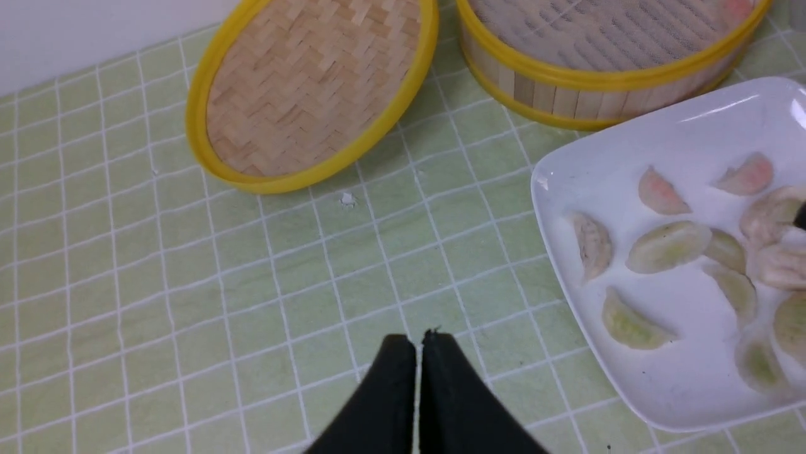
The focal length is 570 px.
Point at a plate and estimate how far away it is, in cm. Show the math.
Pixel: (660, 379)
Edges: (657, 111), (756, 416)
Apparent size = √((756 − 657)² + (416 − 111)²) = 321 px
Real size ≈ 23.6 cm
Depth = focal length × real size / apparent size = 570 × 23.6 / 321 = 41.9 cm
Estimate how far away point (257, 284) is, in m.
0.486
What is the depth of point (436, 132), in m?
0.510
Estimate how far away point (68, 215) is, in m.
0.545
